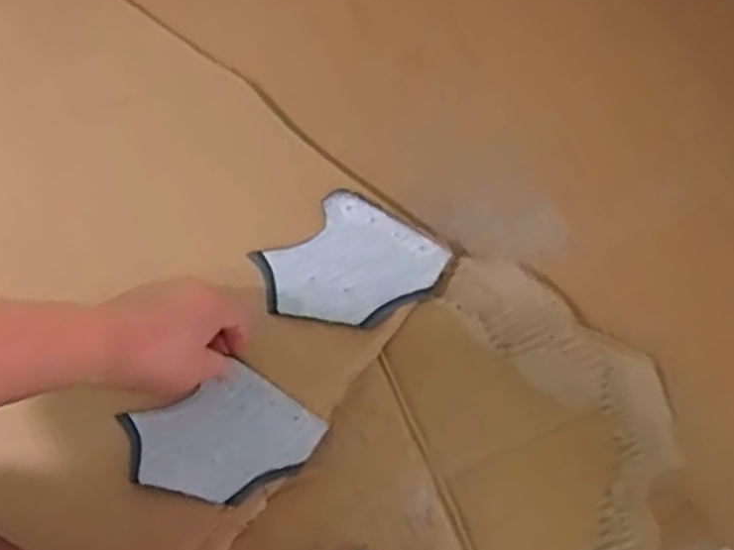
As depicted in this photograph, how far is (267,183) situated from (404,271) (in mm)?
168

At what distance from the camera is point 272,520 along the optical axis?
1.768 feet

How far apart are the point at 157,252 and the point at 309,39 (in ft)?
0.790

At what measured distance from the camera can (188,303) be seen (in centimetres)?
50.1

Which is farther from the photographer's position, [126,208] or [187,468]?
[126,208]

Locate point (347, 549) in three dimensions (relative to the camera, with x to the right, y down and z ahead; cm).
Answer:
(-1.4, 19.1, 53.6)

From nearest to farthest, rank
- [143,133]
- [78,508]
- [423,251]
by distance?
[78,508], [423,251], [143,133]

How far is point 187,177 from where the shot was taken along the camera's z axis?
0.682 meters

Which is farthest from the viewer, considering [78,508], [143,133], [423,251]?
[143,133]

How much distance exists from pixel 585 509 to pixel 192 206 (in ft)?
1.323

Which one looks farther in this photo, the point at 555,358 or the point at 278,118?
the point at 278,118

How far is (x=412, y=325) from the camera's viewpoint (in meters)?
0.585

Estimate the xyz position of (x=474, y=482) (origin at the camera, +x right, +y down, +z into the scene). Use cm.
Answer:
(7.6, 14.9, 55.9)

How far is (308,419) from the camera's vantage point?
558 mm

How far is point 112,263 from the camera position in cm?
67.8

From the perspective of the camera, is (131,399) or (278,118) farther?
(278,118)

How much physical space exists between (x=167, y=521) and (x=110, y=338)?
0.494 ft

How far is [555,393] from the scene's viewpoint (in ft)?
1.890

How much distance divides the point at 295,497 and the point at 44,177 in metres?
0.340

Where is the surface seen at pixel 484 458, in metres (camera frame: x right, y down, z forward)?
(0.083, 0.133, 0.563)

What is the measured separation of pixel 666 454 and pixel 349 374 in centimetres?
24.0

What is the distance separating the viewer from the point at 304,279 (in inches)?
23.23

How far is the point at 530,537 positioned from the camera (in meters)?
0.554
